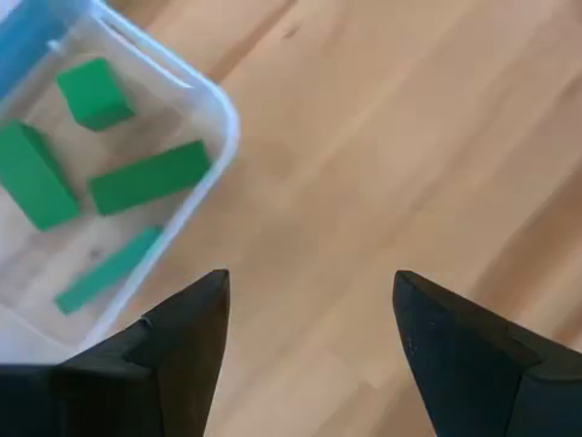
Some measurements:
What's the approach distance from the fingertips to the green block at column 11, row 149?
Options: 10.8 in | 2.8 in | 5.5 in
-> 5.5 in
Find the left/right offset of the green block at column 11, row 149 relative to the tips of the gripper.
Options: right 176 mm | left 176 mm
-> left 176 mm
